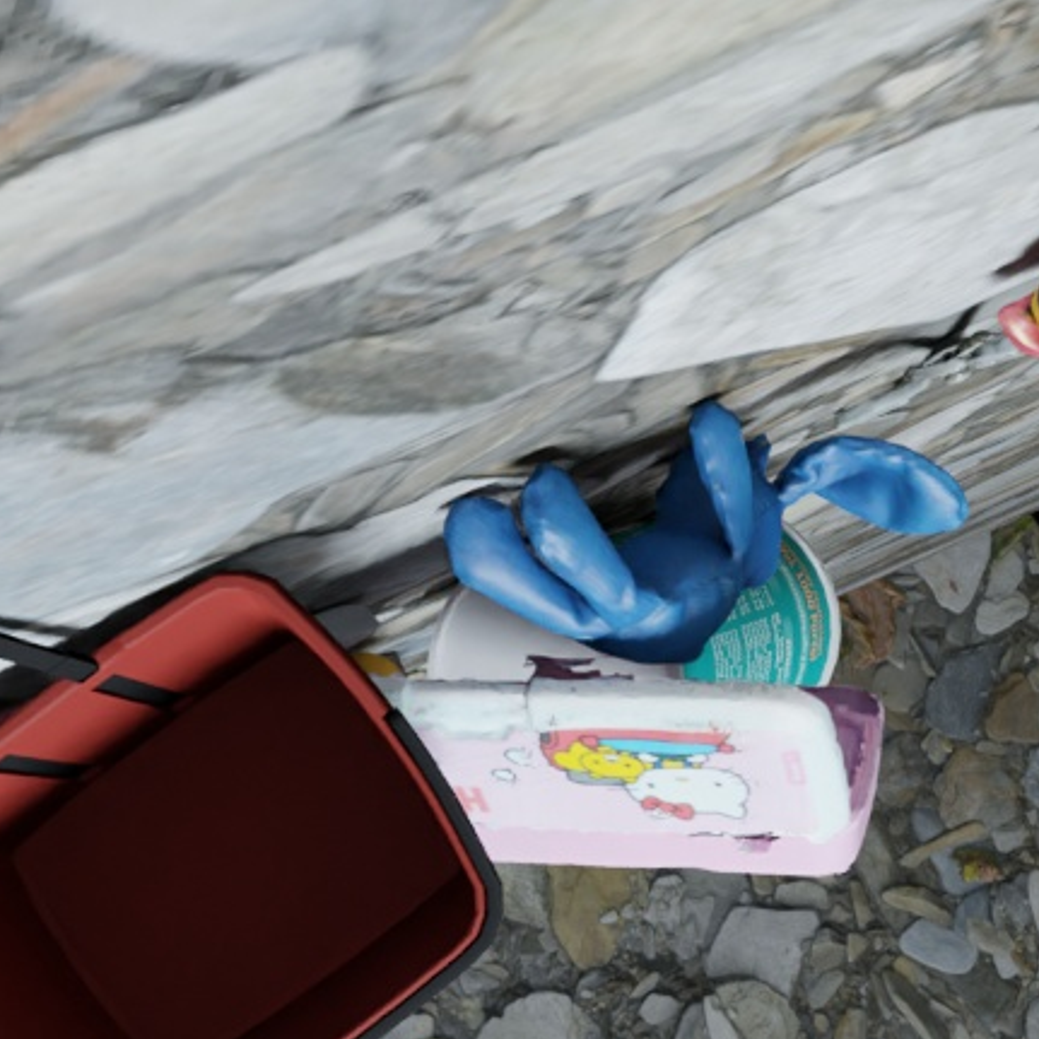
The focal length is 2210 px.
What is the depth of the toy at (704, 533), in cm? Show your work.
Endpoints: (506, 609), (916, 450)
True span ≈ 12.8 cm
Apparent span = sqrt((916 - 506)^2 + (609 - 450)^2) = 440 px
Distance from the camera = focal length * true span / apparent span = 2210 * 12.8 / 440 = 64.3 cm
